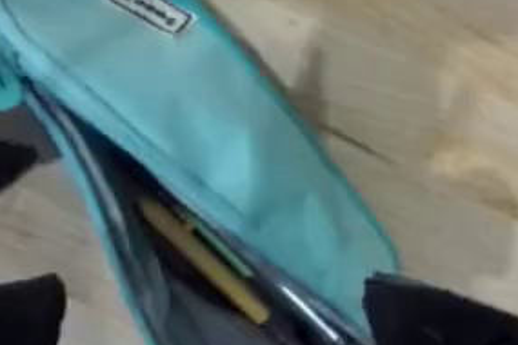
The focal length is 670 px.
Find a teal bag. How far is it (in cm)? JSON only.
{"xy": [102, 48], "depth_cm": 22.9}
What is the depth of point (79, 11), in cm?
23.4
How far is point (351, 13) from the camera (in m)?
0.29
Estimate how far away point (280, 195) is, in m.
0.25
